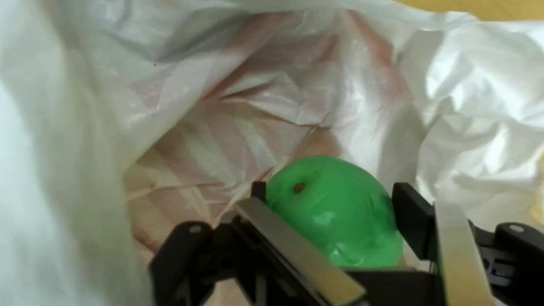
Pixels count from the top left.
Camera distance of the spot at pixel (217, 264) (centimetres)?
11.2
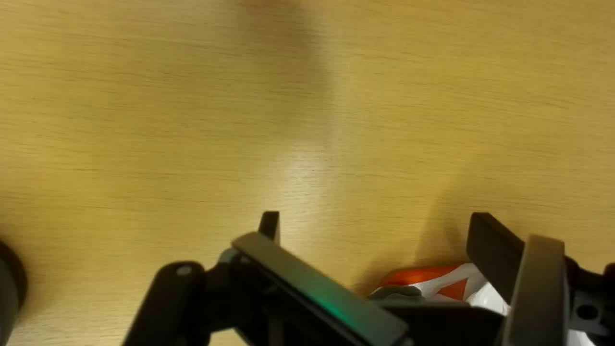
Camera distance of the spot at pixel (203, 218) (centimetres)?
36.7
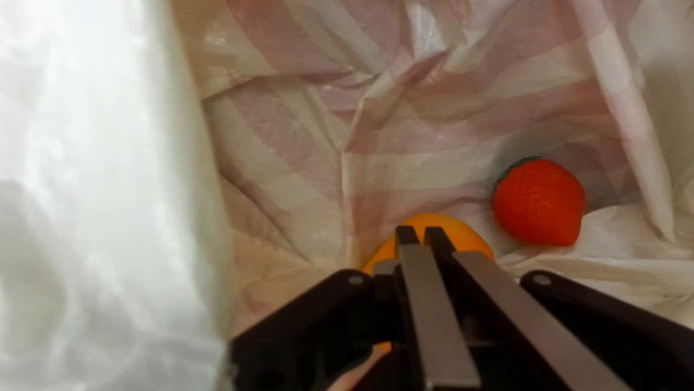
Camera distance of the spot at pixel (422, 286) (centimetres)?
11.0
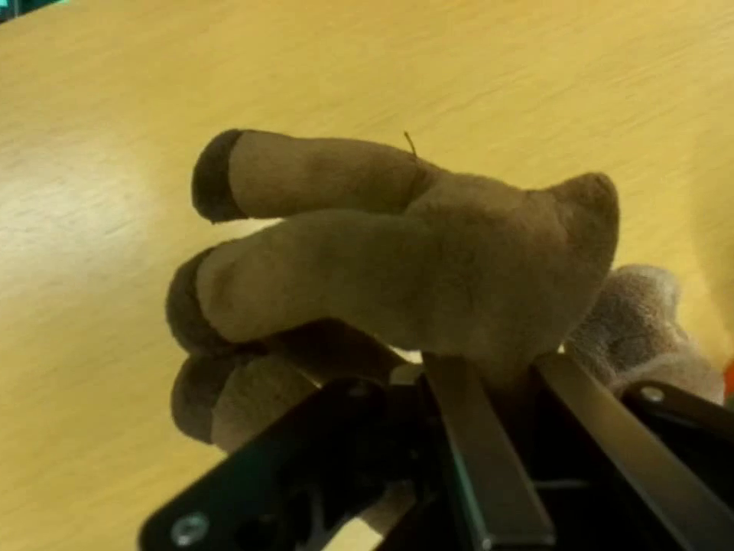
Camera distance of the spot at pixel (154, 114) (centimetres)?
33.5
